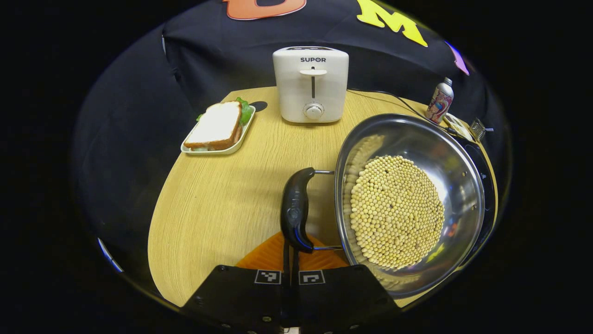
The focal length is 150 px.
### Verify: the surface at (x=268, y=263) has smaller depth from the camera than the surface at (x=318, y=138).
Yes.

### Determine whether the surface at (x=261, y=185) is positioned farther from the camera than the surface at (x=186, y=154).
No.

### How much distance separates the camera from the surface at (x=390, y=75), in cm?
36.3 centimeters.

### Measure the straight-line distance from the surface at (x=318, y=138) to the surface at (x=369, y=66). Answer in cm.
42.8 centimeters.

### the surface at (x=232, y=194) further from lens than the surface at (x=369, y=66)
No.

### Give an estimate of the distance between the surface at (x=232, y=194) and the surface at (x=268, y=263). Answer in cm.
12.8 centimeters.

